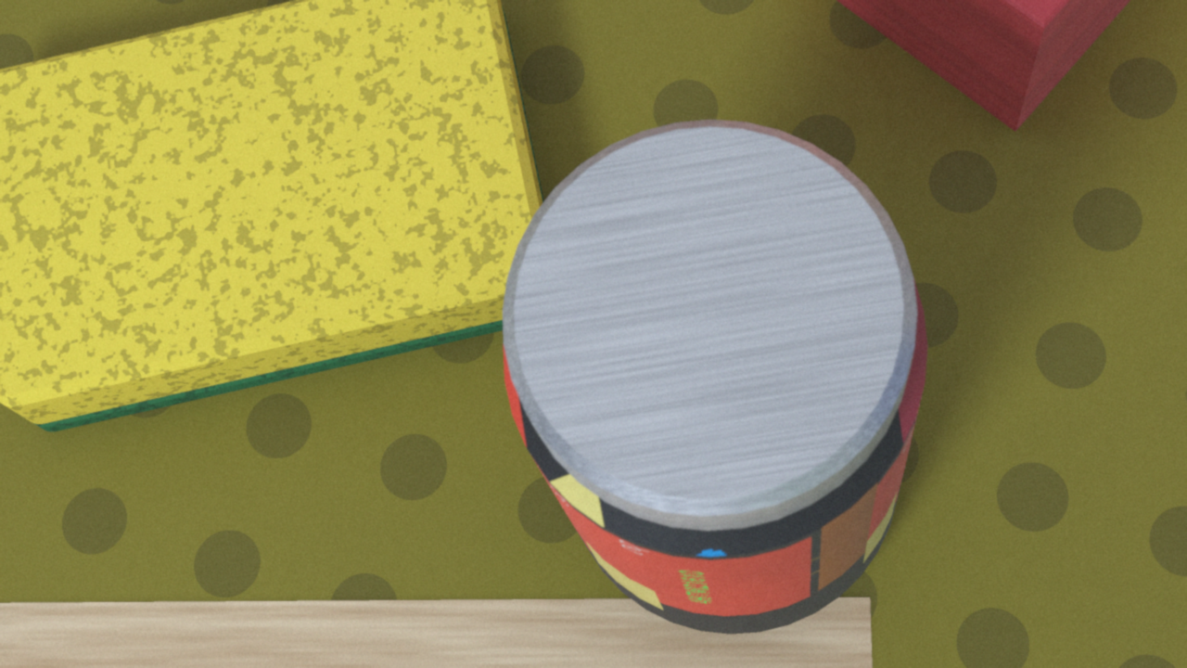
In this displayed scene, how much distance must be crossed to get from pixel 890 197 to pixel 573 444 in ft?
0.485

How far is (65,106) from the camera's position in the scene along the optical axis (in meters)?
0.395

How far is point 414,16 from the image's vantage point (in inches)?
15.45

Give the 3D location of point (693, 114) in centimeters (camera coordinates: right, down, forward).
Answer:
(2.1, -4.7, 40.6)

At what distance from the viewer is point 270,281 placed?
0.379 meters

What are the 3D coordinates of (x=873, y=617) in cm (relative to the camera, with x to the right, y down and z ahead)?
(5.5, 5.5, 37.2)

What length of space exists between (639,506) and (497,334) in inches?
5.16

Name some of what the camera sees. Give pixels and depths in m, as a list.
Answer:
- jar (718, 369): 0.272 m

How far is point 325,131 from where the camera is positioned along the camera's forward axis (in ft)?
1.270

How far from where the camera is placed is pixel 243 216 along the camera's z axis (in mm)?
384

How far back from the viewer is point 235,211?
384 mm

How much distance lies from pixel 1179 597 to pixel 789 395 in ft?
0.446

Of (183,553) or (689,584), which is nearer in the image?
(689,584)

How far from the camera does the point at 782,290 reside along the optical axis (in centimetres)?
27.4

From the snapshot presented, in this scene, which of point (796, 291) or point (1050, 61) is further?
point (1050, 61)

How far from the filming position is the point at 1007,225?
0.392 m

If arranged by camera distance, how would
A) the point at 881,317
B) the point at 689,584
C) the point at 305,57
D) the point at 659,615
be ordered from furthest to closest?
the point at 305,57
the point at 659,615
the point at 689,584
the point at 881,317

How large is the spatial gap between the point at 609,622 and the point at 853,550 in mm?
67
